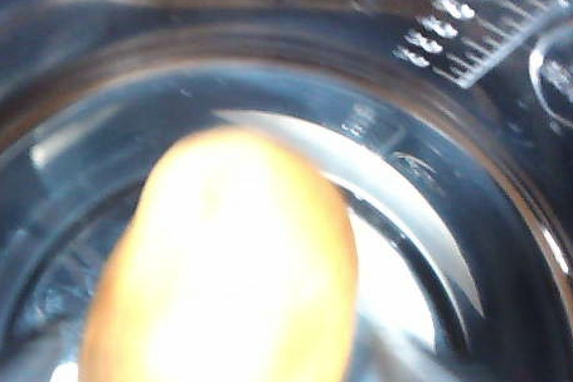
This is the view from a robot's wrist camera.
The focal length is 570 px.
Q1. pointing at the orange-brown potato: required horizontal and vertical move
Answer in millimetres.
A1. left by 3; up by 12

